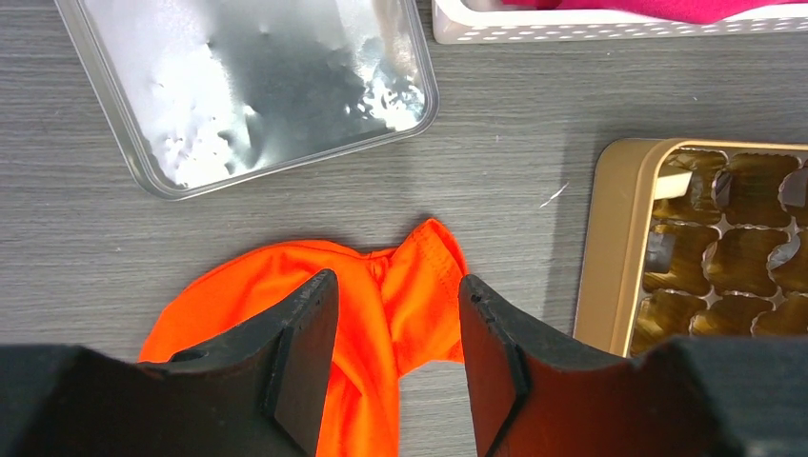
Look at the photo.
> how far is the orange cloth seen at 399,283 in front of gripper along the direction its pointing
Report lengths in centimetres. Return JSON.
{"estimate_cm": 6.2}
